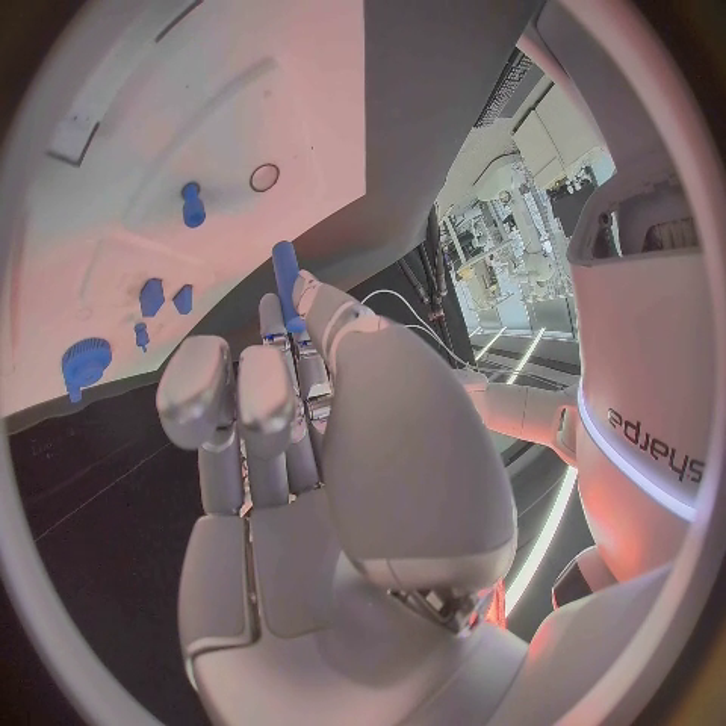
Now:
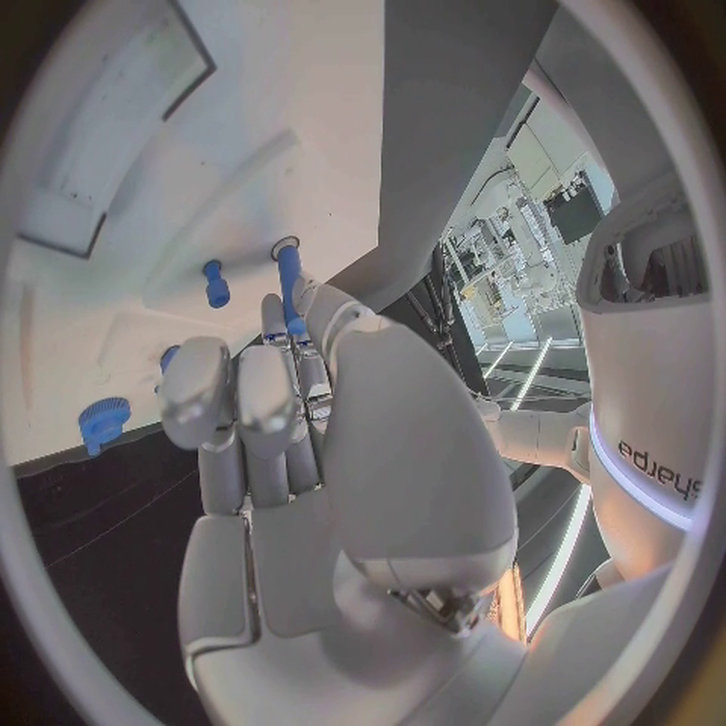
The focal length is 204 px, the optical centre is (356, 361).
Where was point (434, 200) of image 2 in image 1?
[426, 153]
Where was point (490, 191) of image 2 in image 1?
[494, 173]
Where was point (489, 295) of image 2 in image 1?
[485, 278]
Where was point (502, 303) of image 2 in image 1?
[498, 287]
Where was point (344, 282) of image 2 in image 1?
[331, 234]
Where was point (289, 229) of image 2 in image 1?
[268, 155]
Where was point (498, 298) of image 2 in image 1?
[494, 282]
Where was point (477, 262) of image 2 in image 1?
[475, 244]
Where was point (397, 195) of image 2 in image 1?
[384, 139]
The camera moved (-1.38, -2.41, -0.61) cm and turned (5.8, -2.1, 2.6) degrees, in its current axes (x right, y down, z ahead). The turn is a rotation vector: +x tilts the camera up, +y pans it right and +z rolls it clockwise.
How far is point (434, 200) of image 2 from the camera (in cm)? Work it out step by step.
In image 1: (426, 153)
Lens distortion: too large to triangulate
Estimated depth ≈ 20.5 cm
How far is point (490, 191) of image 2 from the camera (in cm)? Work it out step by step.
In image 1: (494, 173)
Lens distortion: too large to triangulate
Estimated depth ≈ 170.4 cm
